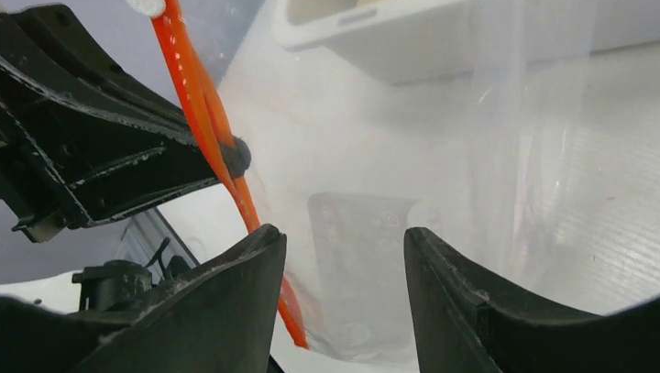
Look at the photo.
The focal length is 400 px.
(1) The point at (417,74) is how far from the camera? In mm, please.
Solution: about 408 mm
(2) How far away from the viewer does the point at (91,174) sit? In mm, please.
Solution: about 195 mm
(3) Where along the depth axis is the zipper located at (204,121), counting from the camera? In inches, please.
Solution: about 6.8 in
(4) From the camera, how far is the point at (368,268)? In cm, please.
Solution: about 40.5 cm
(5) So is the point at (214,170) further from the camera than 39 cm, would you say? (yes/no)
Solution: no
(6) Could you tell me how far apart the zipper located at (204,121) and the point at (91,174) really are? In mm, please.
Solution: about 70 mm
